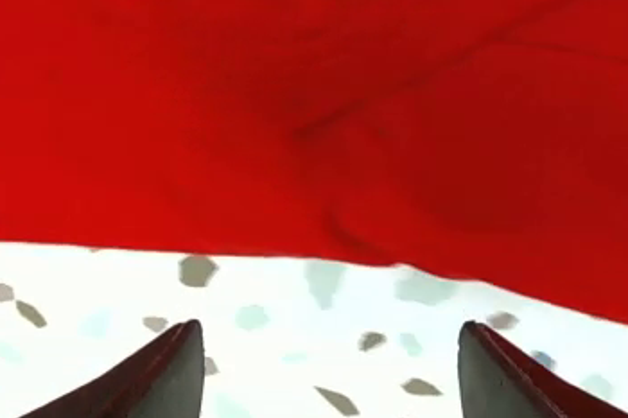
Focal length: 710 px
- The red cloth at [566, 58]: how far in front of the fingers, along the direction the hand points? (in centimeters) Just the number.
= 6.9
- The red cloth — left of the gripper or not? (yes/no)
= No.
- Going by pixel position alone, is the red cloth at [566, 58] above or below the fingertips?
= Above.
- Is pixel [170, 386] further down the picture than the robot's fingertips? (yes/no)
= Yes.
